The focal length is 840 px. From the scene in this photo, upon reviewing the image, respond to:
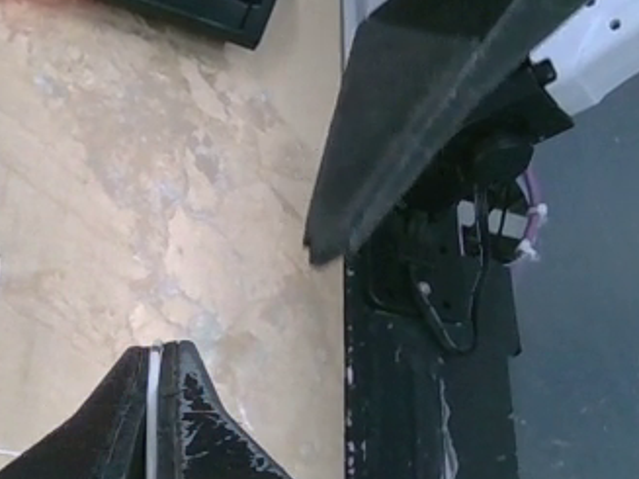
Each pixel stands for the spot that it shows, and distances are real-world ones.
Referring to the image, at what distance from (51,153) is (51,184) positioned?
2.1 cm

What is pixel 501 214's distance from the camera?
604 millimetres

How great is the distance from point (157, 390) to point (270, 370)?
1.229 feet

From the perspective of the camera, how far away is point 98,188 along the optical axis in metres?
0.485

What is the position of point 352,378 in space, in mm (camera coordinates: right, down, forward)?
(18, 82, 506)

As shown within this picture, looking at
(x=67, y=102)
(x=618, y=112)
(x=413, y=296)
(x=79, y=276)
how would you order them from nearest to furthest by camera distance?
(x=79, y=276) → (x=67, y=102) → (x=413, y=296) → (x=618, y=112)

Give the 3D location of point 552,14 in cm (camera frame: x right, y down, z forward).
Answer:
(4.2, -4.1, 16.0)

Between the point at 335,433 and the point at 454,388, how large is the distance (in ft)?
0.285

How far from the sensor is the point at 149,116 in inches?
20.61

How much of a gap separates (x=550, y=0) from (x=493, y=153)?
1.050 ft

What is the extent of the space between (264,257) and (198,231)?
4.5cm

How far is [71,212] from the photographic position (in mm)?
469

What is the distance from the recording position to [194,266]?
0.492 metres

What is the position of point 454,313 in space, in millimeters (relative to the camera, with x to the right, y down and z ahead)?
(83, 47, 548)

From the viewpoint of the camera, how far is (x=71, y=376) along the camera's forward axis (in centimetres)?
42.9

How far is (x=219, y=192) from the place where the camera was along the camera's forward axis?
0.523 m

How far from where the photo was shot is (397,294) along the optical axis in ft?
1.769

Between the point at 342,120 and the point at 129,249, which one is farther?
the point at 129,249

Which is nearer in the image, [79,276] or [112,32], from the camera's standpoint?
[79,276]

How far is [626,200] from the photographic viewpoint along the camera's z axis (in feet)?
2.262

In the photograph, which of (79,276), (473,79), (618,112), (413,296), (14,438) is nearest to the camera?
(473,79)

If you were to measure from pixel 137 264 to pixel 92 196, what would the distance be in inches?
1.93

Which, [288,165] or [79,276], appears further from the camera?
[288,165]
